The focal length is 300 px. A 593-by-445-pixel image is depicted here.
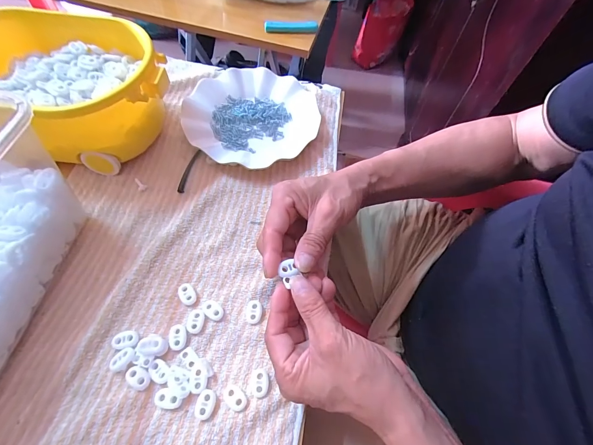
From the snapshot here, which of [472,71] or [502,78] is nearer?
[502,78]

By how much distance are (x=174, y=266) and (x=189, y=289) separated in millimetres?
34

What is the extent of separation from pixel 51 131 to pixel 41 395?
241 millimetres

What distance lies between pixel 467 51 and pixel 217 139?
710 millimetres

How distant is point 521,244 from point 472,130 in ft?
0.53

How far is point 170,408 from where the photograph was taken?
0.25m

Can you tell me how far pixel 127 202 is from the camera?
0.35 metres

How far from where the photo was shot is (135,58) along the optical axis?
379 mm

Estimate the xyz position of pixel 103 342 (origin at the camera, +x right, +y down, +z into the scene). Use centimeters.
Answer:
(-17.8, 11.1, 27.6)

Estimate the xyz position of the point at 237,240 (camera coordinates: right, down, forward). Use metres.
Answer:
(-0.067, 0.020, 0.337)

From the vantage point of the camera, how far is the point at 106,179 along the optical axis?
36.3cm

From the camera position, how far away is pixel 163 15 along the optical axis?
0.55 meters

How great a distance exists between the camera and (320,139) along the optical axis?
41.5 cm

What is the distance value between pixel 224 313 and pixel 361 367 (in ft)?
0.48

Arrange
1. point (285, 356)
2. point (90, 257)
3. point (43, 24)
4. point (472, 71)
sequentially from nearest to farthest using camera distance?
point (285, 356) → point (90, 257) → point (43, 24) → point (472, 71)

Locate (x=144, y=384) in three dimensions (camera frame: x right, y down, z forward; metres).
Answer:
(-0.131, 0.140, 0.258)

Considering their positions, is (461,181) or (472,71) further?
(472,71)

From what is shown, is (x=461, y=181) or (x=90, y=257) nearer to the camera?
(x=90, y=257)

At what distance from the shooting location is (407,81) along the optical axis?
4.136 feet

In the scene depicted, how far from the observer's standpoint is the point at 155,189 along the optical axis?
365mm

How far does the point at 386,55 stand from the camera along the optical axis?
1446 mm

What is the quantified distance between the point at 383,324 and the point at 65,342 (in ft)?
1.13

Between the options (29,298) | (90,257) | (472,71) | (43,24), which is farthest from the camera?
(472,71)
